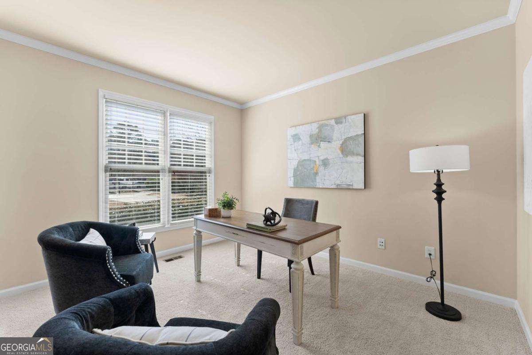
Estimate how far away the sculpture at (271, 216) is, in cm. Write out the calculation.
Edge pixels: (269, 206), (269, 226)
True span ≈ 18.3 cm
Span in pixels = 226 − 206 = 20 px
Focal length ≈ 210 px
Distance from the camera = focal length × true span / span in pixels = 210 × 18.3 / 20 = 192.2 cm
